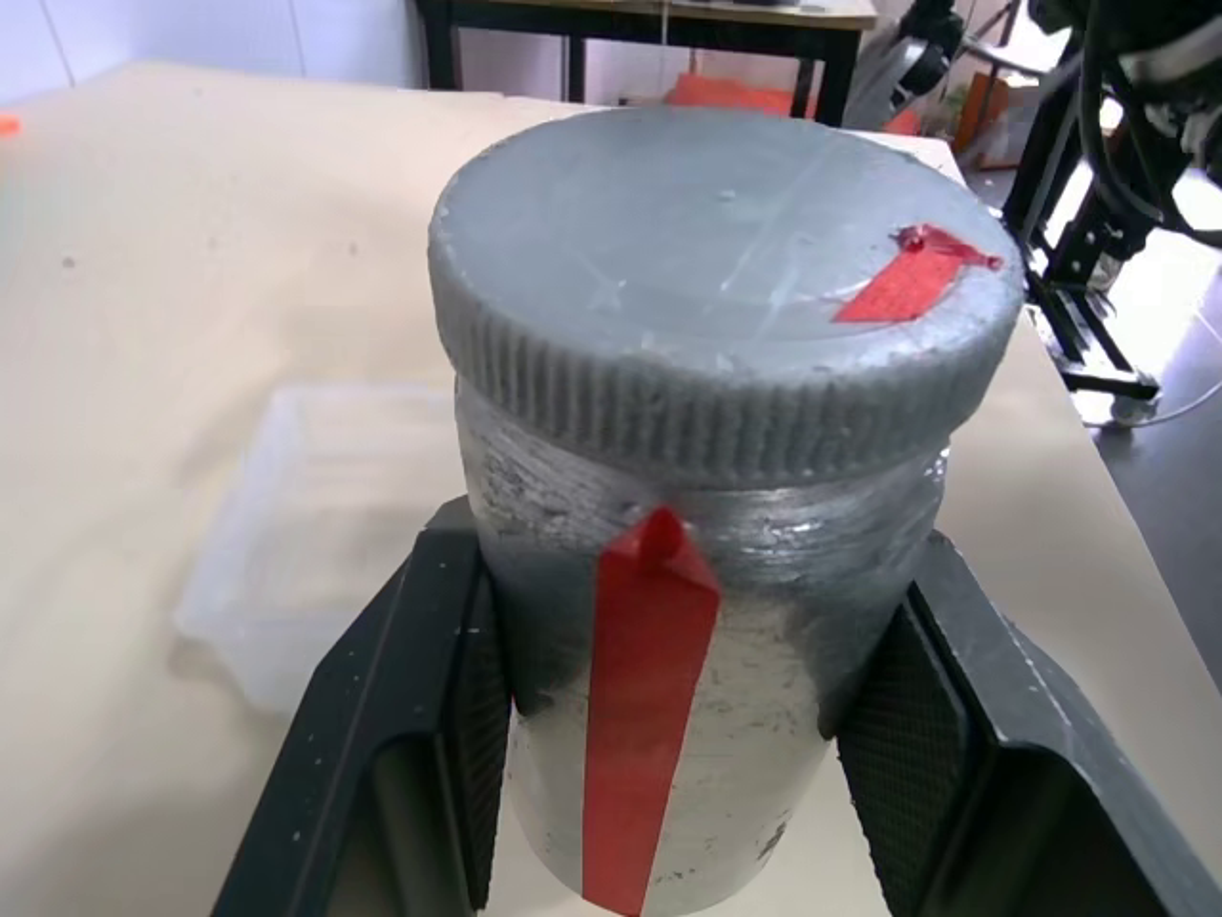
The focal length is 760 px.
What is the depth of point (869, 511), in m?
0.06
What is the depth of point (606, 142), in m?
0.07
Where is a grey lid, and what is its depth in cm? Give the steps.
Position in the image: (642, 268)
Endpoints: (431, 285), (1017, 309)
Span in the image = √((1017 − 431)² + (309 − 285)²) = 586 px
Physical span ≈ 4.6 cm
Distance = focal length × physical span ÷ span in the image = 760 × 4.6 ÷ 586 = 6.0 cm
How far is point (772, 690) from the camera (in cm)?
6.6
